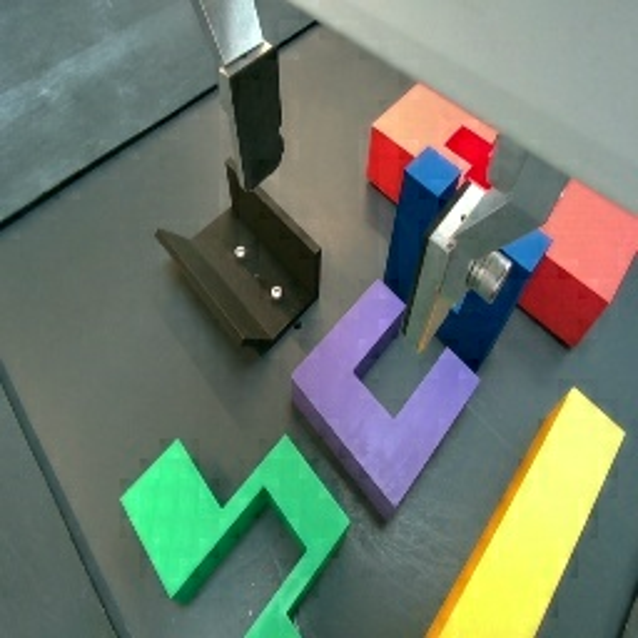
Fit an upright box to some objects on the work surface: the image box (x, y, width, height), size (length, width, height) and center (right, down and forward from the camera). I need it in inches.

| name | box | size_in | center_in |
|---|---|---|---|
| purple U-shaped block | [292, 282, 186, 236] | [4.0, 3.9, 1.2] | [1.9, 1.7, 11.7] |

